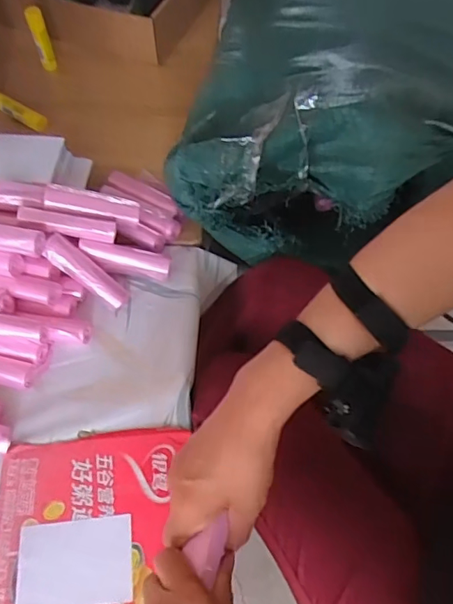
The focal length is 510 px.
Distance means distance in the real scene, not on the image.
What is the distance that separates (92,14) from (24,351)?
24.19 inches

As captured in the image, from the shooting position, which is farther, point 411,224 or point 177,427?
point 177,427

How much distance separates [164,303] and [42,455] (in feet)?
0.759

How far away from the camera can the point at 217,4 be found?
102.8 centimetres

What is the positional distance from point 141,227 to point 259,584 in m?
0.715

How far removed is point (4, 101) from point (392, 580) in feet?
2.809

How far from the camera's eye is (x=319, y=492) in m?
0.468

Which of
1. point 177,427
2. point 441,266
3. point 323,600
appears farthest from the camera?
point 177,427

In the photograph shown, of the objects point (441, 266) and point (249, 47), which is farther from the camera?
point (249, 47)

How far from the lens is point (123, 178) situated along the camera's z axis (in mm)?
730

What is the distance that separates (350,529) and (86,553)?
0.845 feet

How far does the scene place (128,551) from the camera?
0.497 meters

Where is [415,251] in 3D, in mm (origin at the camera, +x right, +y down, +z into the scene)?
(131, -35, 357)

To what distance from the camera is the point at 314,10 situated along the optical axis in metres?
0.895

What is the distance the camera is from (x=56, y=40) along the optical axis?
36.63 inches

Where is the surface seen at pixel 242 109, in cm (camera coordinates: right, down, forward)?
(2.2, -27.8, 74.6)

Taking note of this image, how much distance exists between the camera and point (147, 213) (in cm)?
69.6

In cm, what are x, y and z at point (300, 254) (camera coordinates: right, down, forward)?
(10.2, -6.6, 71.2)

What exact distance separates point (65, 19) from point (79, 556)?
858 millimetres

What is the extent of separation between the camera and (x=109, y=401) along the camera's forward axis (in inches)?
22.86

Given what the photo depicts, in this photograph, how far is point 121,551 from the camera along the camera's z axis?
1.631 ft

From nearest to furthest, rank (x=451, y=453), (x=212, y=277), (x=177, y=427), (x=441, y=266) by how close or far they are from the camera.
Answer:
(x=441, y=266), (x=451, y=453), (x=177, y=427), (x=212, y=277)
